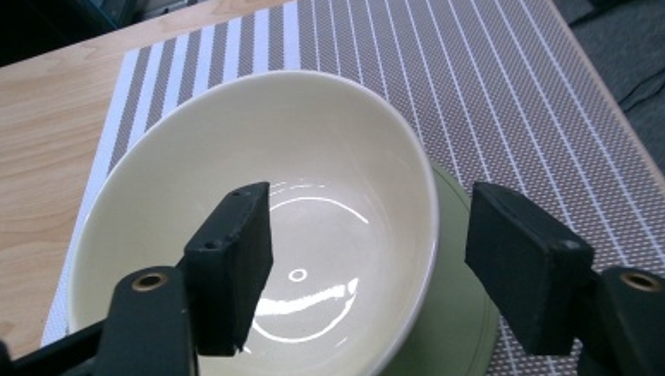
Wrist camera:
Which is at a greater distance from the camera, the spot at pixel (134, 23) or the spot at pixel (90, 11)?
The spot at pixel (134, 23)

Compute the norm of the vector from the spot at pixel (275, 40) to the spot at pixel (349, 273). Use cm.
18.1 cm

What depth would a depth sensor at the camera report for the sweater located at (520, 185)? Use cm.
I can't tell, because I don't see any sweater.

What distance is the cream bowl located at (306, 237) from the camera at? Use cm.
17.5 cm

